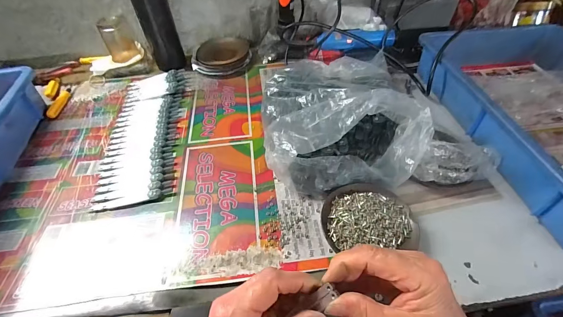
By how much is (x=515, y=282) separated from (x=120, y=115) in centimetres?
63.4

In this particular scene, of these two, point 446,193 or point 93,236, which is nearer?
point 93,236

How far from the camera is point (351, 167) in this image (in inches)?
14.56

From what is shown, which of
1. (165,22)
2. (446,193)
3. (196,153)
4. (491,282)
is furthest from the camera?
(165,22)

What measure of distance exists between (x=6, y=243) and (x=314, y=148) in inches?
16.36

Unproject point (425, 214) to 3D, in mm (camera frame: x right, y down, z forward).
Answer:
(191, 75, 362)

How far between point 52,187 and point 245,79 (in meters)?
0.380

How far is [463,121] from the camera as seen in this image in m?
0.458

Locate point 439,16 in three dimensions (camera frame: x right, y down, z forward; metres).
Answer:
(0.356, -0.322, 0.614)

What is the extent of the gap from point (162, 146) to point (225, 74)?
226 millimetres

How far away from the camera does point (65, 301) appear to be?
0.965ft

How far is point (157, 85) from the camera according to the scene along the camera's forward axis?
0.548m

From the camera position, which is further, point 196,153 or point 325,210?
point 196,153

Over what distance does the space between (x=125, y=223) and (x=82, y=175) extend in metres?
0.130

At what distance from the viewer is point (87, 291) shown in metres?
0.299

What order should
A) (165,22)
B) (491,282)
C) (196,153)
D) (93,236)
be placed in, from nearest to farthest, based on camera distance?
(491,282), (93,236), (196,153), (165,22)

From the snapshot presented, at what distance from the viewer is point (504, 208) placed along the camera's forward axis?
0.362 metres

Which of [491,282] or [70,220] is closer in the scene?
[491,282]

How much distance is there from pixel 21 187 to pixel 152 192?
20.7 centimetres

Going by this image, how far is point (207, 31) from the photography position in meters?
0.636

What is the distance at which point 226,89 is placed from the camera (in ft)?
1.835

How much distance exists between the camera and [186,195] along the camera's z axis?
15.35 inches

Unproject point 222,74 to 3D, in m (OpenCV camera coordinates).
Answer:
(-0.127, -0.181, 0.586)
